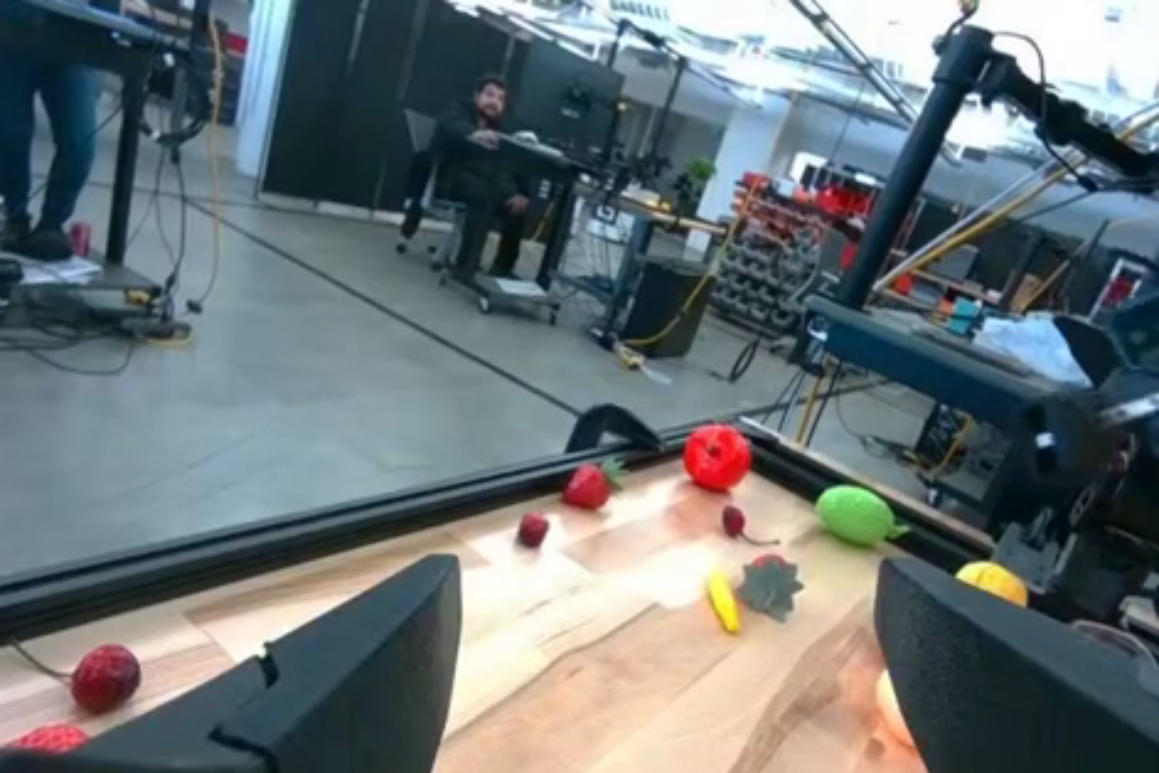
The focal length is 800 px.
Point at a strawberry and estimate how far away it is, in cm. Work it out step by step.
Pixel: (104, 685)
Edges: (83, 657), (127, 700)
Span in the image = sqrt((127 - 83)^2 + (700 - 657)^2) = 62 px
Physical span: about 2.4 cm
Depth = focal length * physical span / span in the image = 800 * 2.4 / 62 = 31.0 cm
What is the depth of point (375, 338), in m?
3.048
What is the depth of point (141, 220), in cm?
356.9
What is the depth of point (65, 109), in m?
2.625
